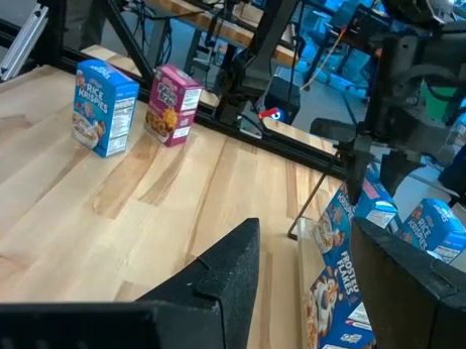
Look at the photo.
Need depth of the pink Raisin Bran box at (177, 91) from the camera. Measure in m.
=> Roughly 0.537 m
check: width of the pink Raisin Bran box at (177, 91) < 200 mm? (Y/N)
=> Y
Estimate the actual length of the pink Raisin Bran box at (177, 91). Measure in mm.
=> Roughly 127 mm
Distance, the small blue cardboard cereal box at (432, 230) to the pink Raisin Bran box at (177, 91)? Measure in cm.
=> Roughly 43.9 cm
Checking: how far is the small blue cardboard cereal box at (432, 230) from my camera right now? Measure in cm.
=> Roughly 42.9 cm
